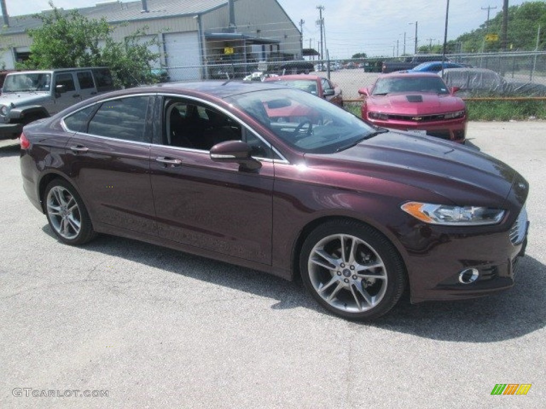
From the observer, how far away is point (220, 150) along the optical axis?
11.0 ft

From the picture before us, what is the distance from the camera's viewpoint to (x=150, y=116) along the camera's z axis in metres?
4.05

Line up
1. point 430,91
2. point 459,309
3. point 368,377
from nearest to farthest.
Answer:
point 368,377
point 459,309
point 430,91

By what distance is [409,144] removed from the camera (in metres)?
3.86

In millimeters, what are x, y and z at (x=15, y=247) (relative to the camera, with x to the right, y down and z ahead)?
(-2706, 456, 4914)

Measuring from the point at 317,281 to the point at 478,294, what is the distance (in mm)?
1062

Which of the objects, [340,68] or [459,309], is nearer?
[459,309]

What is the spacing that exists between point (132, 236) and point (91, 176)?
2.25 ft

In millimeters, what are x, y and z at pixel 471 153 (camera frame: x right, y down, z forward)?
(1602, -412, 3787)

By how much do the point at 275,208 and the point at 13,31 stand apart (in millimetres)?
43700

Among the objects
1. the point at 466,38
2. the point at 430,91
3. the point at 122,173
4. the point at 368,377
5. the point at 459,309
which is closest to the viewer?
the point at 368,377

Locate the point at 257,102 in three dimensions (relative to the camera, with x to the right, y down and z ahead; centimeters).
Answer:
(-12, -84, 384)

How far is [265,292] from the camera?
148 inches

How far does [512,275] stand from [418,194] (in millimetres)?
844

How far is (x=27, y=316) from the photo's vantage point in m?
3.54

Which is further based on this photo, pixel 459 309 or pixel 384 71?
pixel 384 71

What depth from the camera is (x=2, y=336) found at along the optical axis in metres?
3.29

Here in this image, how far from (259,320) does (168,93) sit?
2055 mm

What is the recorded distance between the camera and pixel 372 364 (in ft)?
9.18

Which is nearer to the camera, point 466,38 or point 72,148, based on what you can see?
point 72,148

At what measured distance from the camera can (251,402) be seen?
2537mm

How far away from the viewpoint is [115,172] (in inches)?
164

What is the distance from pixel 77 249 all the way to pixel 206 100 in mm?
2187
